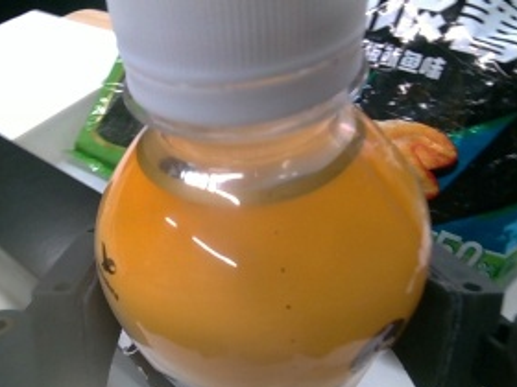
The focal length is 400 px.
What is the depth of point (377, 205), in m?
0.06
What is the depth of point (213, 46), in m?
0.05
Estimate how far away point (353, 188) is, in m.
0.06
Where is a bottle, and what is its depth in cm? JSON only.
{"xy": [263, 234], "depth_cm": 5.8}
